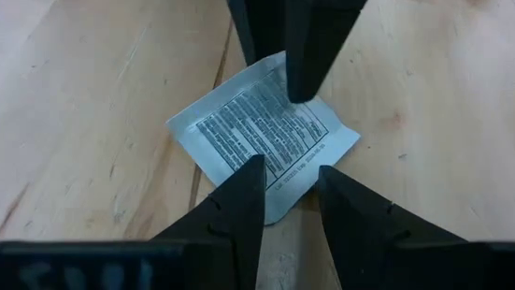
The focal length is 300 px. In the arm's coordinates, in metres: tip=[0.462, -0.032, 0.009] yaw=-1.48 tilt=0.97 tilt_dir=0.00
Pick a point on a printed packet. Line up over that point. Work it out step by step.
Printed packet: pixel (261, 137)
Spot straight below the gripper: (289, 177)
Offset right in the image ~ -0.011 m
Offset up in the image ~ 0.008 m
Image right, in the arm's axes = (cos(yaw), sin(yaw)) = (cos(-1.48), sin(-1.48)) = (0.091, -0.996)
Image up, in the arm's axes = (-sin(yaw), cos(yaw)) = (0.996, 0.091)
Move = offset right * image right + offset up * image up = -0.011 * (0.091, -0.996) + 0.008 * (0.996, 0.091) = (0.007, 0.012) m
New position = tip + move = (0.462, -0.032) + (0.007, 0.012) = (0.469, -0.020) m
Distance to move = sqrt(0.007**2 + 0.012**2) = 0.014 m
Lined up before moving (within 0.02 m)? 0.014 < 0.02, so yes
